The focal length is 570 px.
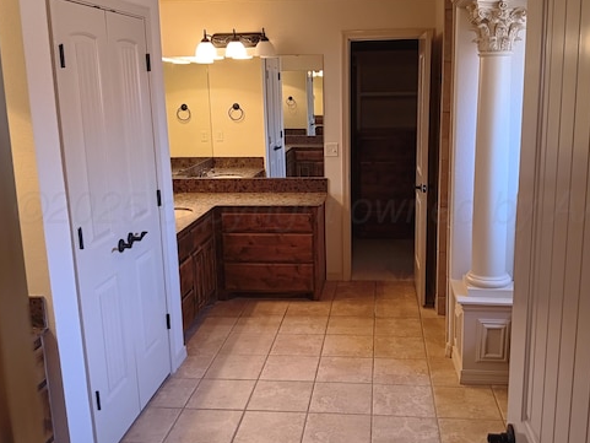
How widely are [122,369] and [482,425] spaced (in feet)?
5.87

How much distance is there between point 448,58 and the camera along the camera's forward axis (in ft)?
12.1

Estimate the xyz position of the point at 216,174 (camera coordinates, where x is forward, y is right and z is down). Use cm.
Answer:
(503, -69, -41)

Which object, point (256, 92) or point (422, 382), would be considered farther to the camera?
point (256, 92)

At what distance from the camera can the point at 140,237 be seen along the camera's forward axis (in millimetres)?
2939

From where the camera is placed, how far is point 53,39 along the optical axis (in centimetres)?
219

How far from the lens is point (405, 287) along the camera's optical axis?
4812 millimetres

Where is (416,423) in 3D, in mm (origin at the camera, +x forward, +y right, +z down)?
(2830, 611, 1016)

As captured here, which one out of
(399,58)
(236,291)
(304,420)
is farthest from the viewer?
(399,58)

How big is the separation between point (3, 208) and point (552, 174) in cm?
84

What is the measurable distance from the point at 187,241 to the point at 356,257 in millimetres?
2290

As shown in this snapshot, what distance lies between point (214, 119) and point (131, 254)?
2.29m

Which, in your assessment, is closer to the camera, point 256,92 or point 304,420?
point 304,420

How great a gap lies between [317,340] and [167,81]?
2534 mm

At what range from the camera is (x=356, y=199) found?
20.4 feet

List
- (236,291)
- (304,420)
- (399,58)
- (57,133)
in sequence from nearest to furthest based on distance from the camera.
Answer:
(57,133) → (304,420) → (236,291) → (399,58)

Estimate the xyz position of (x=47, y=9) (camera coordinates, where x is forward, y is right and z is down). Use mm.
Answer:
(2152, -921, -791)

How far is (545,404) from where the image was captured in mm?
1049

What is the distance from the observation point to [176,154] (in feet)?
16.4

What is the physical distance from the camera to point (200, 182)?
494 centimetres

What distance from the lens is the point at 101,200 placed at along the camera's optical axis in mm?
2558

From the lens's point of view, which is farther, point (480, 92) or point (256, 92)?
point (256, 92)

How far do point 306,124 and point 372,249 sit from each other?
176 cm
